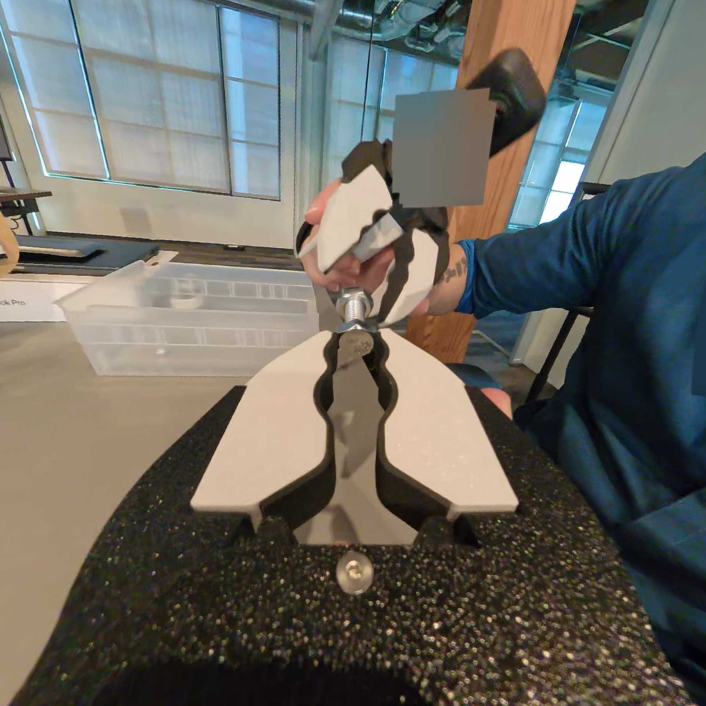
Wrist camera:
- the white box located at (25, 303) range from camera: 49.7 cm
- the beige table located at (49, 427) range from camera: 32.0 cm
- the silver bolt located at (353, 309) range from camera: 14.7 cm
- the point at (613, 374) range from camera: 33.6 cm
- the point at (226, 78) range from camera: 408.3 cm
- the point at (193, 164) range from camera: 445.1 cm
